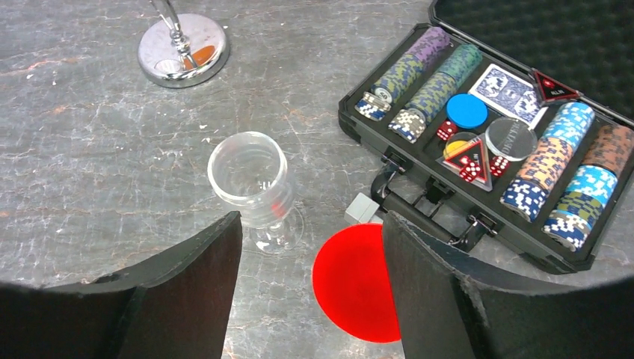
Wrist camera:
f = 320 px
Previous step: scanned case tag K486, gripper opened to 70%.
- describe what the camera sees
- Two dark gripper fingers reach over a grey surface with a clear plastic or glass cup, a red round object, a small grey cube, a chrome base and an open case of poker chips, cards and dice.
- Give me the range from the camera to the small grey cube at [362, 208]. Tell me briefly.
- Maybe 38.5 cm.
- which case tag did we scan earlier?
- The case tag scanned earlier was K486.
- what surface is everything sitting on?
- A grey, marbled or stone-look surface
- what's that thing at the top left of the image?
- It's a shiny round metal base with a stem rising from it.
